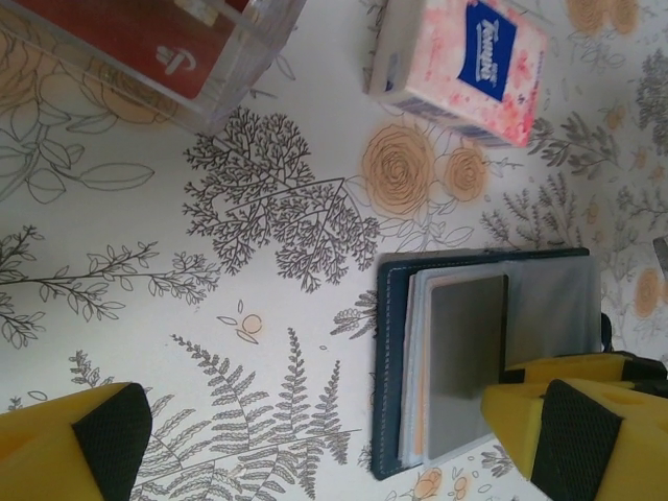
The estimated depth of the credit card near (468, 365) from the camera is 199 millimetres.
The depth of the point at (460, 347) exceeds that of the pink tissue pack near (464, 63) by 40 millimetres.
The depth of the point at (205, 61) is 116 millimetres.
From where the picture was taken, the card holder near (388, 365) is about 182 millimetres away.
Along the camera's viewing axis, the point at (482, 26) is 158 millimetres out.
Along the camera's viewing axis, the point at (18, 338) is 117 millimetres out.
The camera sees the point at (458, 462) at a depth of 221 millimetres.
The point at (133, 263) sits 131 millimetres from the camera.
